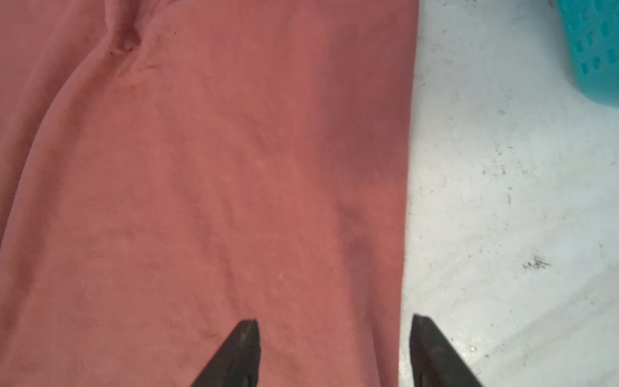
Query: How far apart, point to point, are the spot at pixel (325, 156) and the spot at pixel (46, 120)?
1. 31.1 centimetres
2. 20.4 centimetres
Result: 2
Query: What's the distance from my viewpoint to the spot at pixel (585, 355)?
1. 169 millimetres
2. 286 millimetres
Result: 1
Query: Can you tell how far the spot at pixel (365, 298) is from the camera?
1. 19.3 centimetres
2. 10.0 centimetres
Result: 1
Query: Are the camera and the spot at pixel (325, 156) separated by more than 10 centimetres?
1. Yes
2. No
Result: 1
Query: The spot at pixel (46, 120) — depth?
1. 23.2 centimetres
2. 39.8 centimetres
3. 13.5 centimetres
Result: 1
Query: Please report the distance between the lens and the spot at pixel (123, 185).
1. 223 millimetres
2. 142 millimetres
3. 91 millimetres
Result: 1
